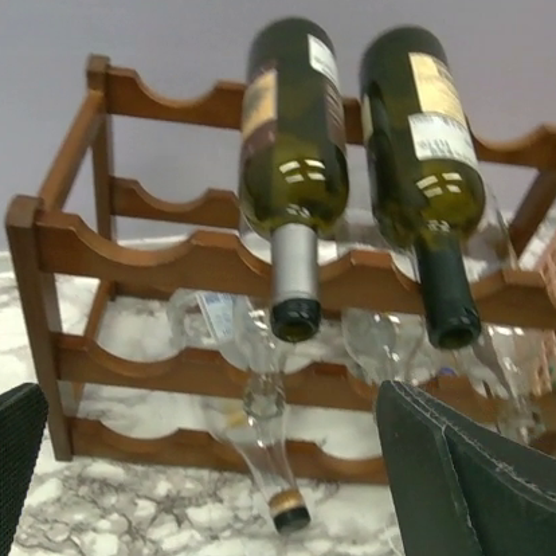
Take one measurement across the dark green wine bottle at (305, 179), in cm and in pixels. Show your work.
Actual size ≈ 7.0 cm
Endpoints: (239, 179), (348, 179)
Size in the image = 348 − 239 = 109 px
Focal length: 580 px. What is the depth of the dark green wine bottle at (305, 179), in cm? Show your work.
Distance = focal length × actual size / size in the image = 580 × 7.0 / 109 = 37.2 cm
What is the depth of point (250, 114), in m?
0.40
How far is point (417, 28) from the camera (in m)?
0.47
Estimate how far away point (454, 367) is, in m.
0.45
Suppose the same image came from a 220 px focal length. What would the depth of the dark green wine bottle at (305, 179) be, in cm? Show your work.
Distance = focal length × actual size / size in the image = 220 × 7.0 / 109 = 14.1 cm
